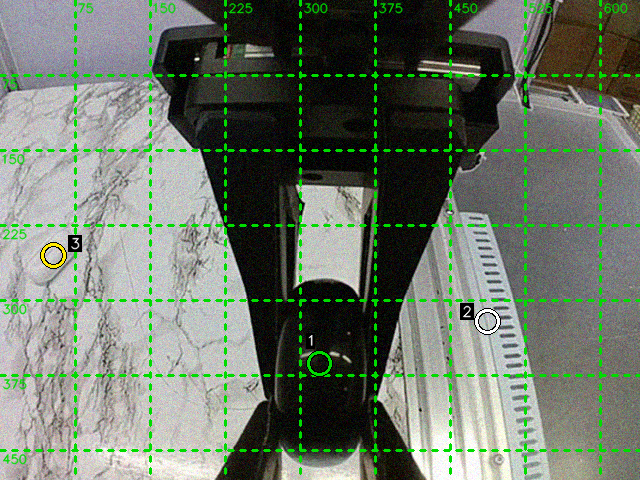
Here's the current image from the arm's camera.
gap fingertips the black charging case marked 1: 21 millimetres
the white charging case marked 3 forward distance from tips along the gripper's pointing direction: 242 millimetres
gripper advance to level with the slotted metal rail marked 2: 218 millimetres
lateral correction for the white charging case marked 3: Left
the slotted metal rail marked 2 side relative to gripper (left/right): Right
